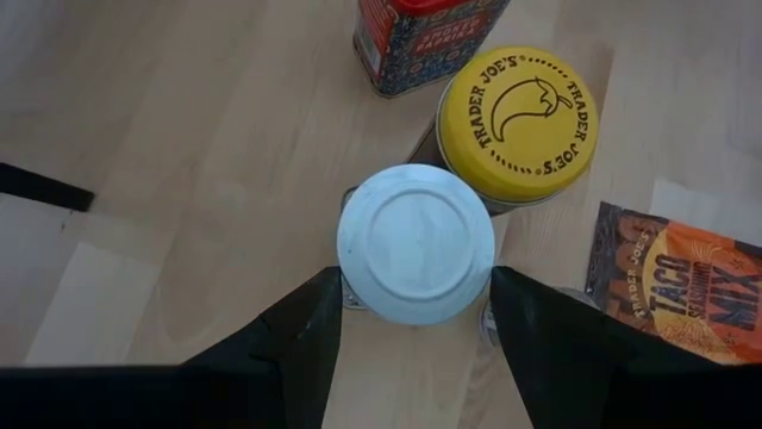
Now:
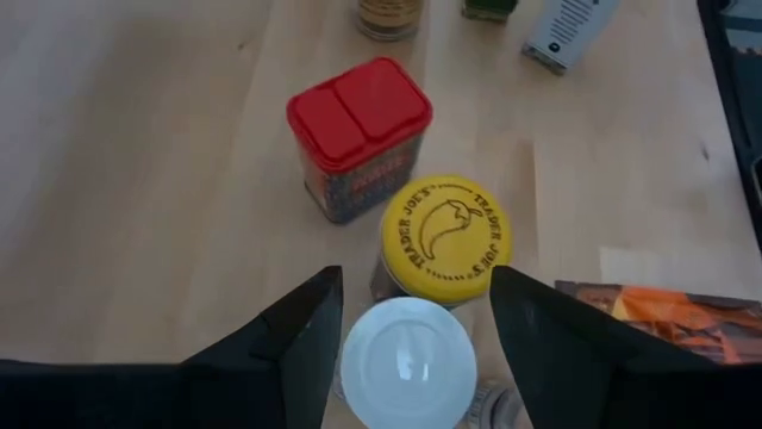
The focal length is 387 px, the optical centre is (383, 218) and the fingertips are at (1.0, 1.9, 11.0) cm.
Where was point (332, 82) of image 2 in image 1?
out of view
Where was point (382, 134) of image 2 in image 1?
out of view
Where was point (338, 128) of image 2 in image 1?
out of view
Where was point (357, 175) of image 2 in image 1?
[428, 28]
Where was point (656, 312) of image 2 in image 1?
[698, 253]
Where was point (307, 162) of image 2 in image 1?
[370, 7]
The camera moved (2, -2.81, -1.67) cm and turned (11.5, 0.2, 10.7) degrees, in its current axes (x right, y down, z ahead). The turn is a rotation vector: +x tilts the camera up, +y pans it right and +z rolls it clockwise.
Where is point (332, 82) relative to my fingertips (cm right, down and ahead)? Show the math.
Match in image 1: out of view, so can't triangulate
Estimated depth: about 19.2 cm
Right of the camera = (x - centre x) * depth / focal length = (332 - 383) * 19.2 / 387 = -2.5 cm
Down from the camera = (y - centre y) * depth / focal length = (82 - 218) * 19.2 / 387 = -6.7 cm
Offset = (right, down, depth) - fingertips = (-2.5, -6.7, 19.2) - (1.0, 1.9, 11.0) = (-3.5, -8.6, 8.2) cm
Would closing now pinch that exact spot? no
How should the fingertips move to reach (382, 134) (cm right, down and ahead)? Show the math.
Match in image 1: out of view, so can't triangulate
Estimated depth: about 18.3 cm
Right of the camera = (x - centre x) * depth / focal length = (382 - 383) * 18.3 / 387 = 0.0 cm
Down from the camera = (y - centre y) * depth / focal length = (134 - 218) * 18.3 / 387 = -4.0 cm
Offset = (right, down, depth) - fingertips = (0.0, -4.0, 18.3) - (1.0, 1.9, 11.0) = (-1.0, -5.9, 7.3) cm
Would closing now pinch that exact spot? no
